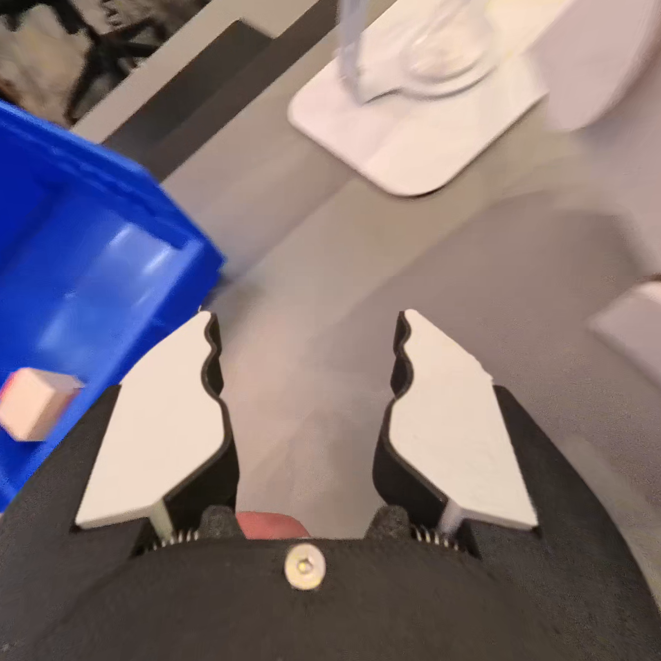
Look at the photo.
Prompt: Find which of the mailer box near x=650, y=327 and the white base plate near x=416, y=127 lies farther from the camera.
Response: That would be the white base plate.

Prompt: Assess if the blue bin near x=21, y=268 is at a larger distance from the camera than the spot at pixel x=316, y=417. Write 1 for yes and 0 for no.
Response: 1

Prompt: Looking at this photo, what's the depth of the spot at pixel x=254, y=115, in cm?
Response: The camera is 31.2 cm from the spot at pixel x=254, y=115.

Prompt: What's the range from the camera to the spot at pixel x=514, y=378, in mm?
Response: Around 195 mm.

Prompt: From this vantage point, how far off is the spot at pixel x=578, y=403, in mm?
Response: It's 185 mm away.

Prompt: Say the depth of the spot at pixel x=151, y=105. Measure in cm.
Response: 35.5 cm from the camera.

